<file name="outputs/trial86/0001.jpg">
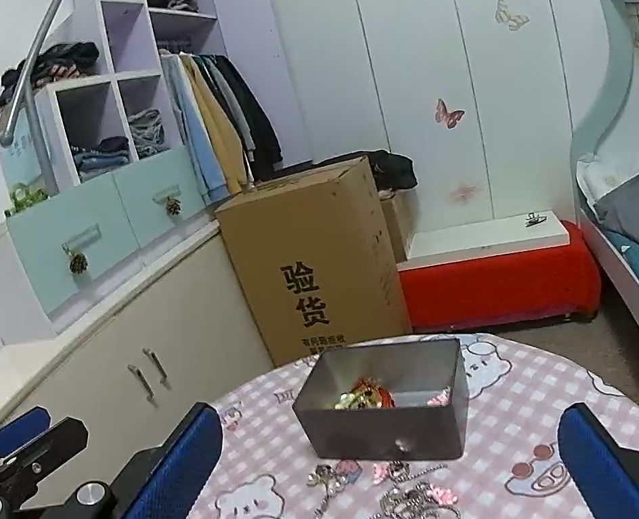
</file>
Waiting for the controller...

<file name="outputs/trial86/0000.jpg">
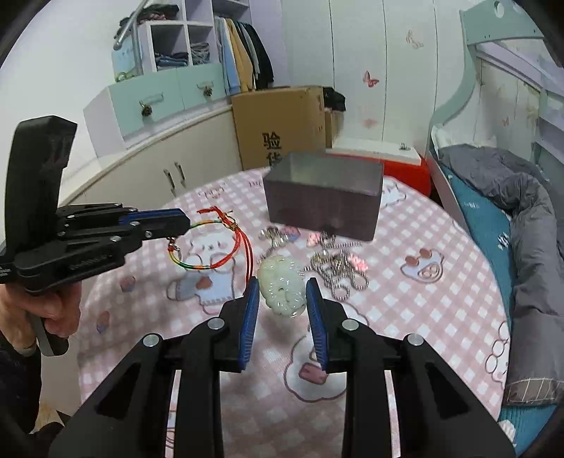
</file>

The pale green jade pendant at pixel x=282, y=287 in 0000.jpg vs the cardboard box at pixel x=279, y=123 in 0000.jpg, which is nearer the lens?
The pale green jade pendant
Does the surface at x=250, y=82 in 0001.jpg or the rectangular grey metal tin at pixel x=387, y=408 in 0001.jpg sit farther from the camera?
The surface at x=250, y=82 in 0001.jpg
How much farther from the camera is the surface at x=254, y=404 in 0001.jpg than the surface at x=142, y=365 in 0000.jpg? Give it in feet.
1.4 ft
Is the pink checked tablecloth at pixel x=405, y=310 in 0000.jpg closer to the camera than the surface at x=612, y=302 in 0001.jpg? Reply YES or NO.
YES
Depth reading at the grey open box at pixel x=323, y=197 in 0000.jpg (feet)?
0.8 ft
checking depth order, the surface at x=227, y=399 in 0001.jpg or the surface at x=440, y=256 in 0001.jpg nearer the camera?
The surface at x=227, y=399 in 0001.jpg
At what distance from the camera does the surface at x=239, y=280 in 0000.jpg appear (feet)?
0.8 ft
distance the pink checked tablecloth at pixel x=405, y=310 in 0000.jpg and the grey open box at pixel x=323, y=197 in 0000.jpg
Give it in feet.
0.5 ft
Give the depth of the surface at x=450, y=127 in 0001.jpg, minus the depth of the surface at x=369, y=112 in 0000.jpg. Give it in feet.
0.8 ft
